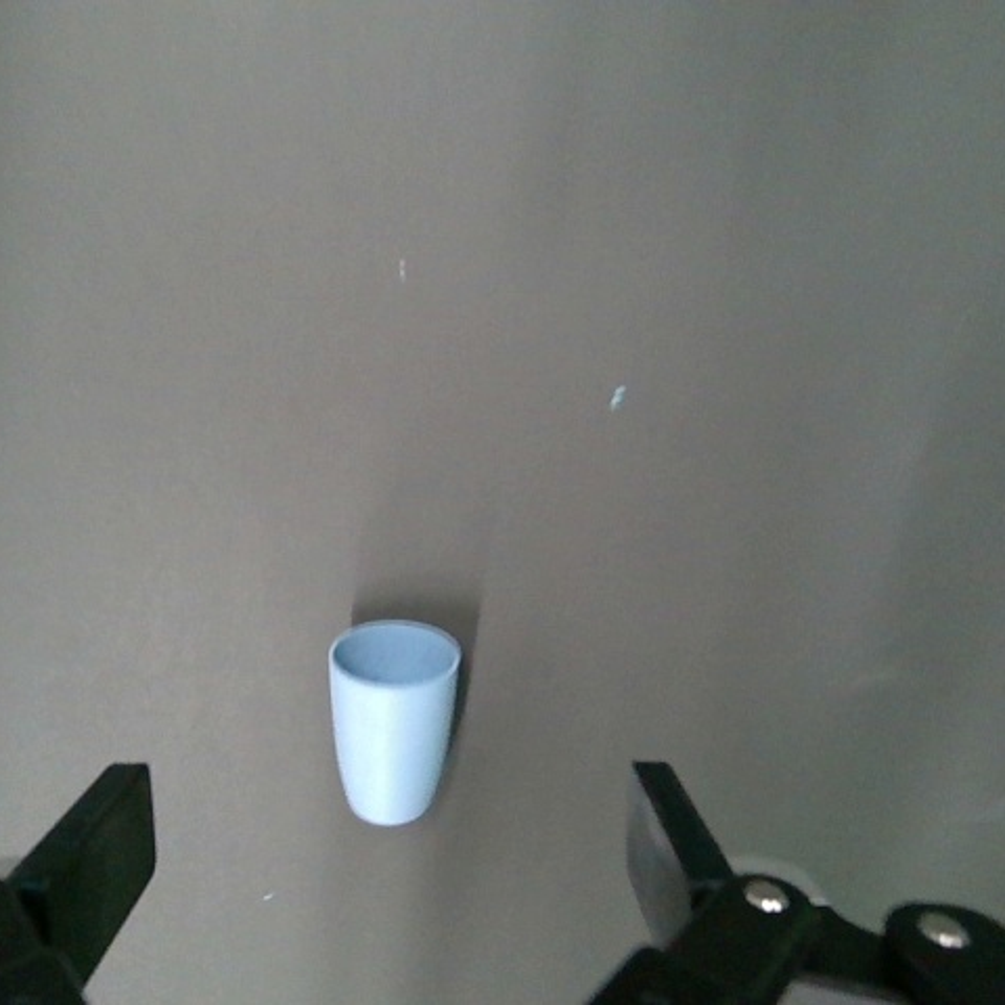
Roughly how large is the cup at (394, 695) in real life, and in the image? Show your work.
Actual size ≈ 12.3 cm
Opposite edges: (394, 620), (394, 823)
Apparent size = 823 − 620 = 203 px
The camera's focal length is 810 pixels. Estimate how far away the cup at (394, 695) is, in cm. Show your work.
Depth = focal length × actual size ÷ apparent size = 810 × 12.3 ÷ 203 = 49.1 cm
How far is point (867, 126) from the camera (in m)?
0.475
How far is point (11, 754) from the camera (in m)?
0.527
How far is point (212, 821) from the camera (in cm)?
54.6
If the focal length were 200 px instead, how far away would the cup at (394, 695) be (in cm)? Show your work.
Depth = focal length × actual size ÷ apparent size = 200 × 12.3 ÷ 203 = 12.1 cm
